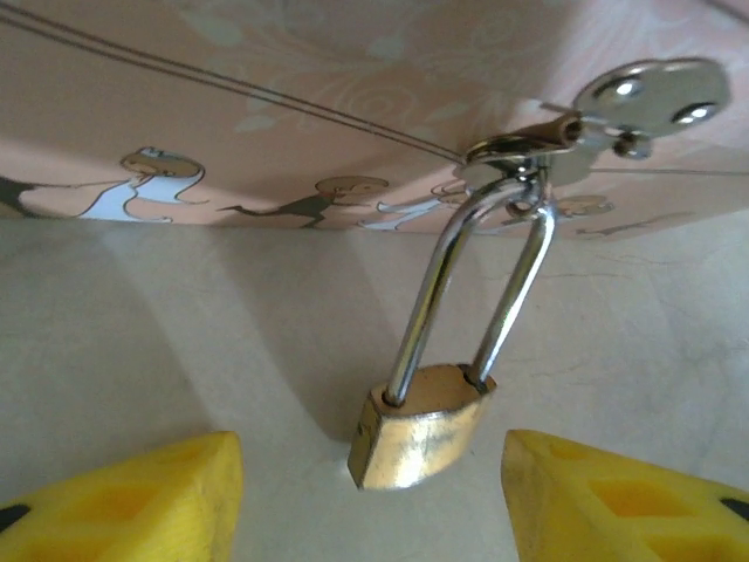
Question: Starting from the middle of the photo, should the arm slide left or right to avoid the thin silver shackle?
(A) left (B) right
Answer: (A)

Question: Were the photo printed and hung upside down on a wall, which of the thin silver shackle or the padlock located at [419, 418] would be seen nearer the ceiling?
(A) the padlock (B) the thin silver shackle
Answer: (A)

